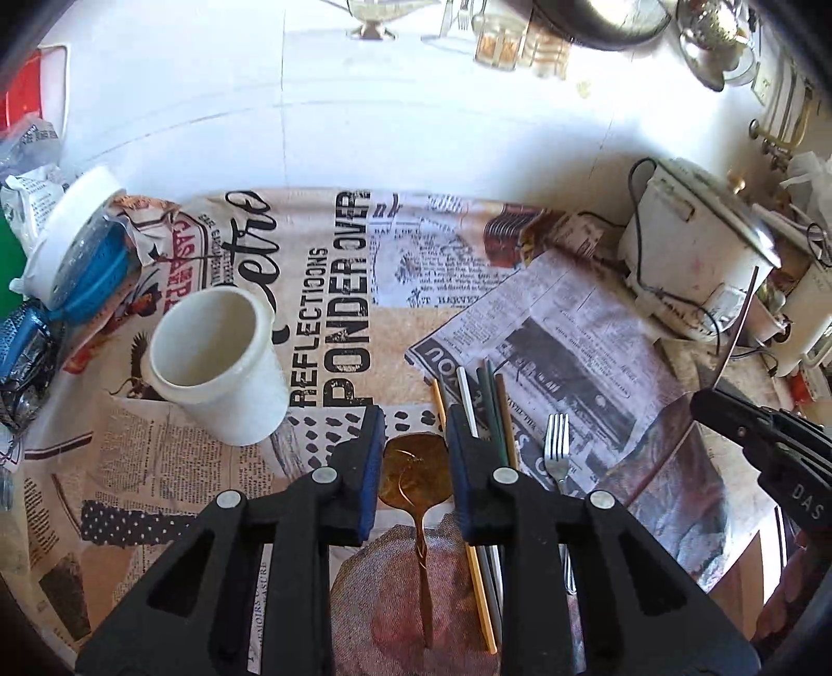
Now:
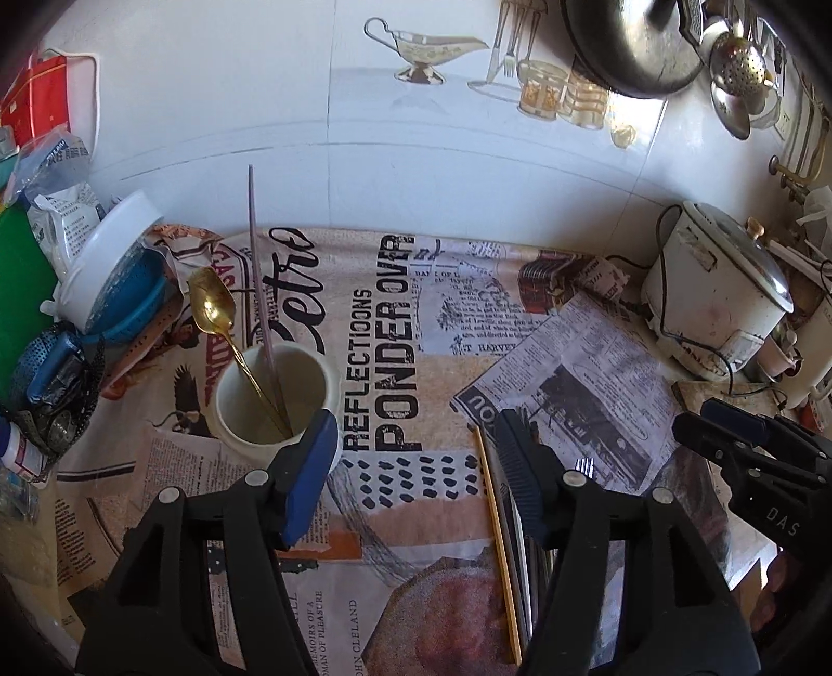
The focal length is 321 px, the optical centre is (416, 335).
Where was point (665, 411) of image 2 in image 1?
[648, 369]
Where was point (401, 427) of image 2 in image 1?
[351, 381]
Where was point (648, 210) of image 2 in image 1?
[620, 164]
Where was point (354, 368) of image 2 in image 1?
[305, 323]
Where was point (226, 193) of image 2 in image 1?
[185, 162]
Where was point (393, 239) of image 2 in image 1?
[349, 196]
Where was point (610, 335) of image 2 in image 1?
[584, 290]
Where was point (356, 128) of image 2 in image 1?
[309, 88]
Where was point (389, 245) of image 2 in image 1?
[344, 201]
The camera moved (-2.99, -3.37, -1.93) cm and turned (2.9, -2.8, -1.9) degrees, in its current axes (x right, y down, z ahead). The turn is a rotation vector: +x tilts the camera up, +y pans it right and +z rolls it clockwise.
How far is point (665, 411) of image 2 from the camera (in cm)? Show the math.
Same point in image 1: (648, 369)
Lens distortion: too large to triangulate
Depth by eye ≈ 32.6 cm
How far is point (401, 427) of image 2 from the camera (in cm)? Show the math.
Same point in image 1: (351, 381)
Lens distortion: small
Corrected for the turn = (351, 381) rotated by (-2.9, 2.8, 1.9) degrees = (365, 395)
Shift in x = 365 - 401 = -36 px
Pixels from centre = 365 - 416 = -51 px
Depth = (focal length * move right - pixels from centre * move ahead) / shift = (321 * (-2.99) - (-51) * (-1.93)) / (-36) = (-959.79 - 98.43) / (-36) = -1058.22 / (-36) = 29.4 cm
